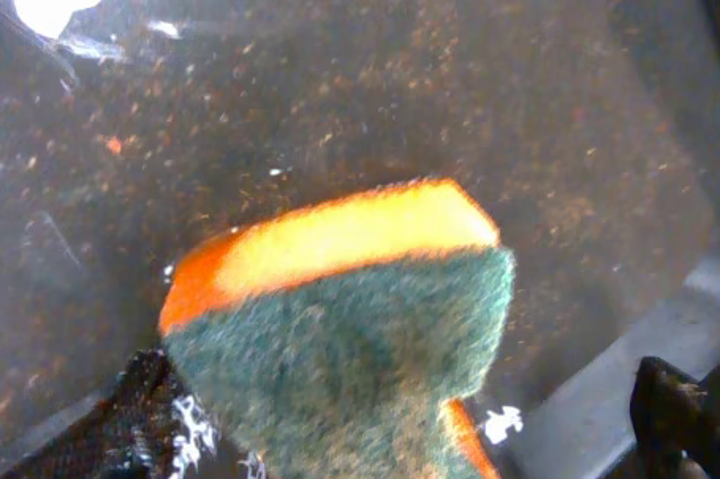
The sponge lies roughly 2.8 cm from the fingertips.
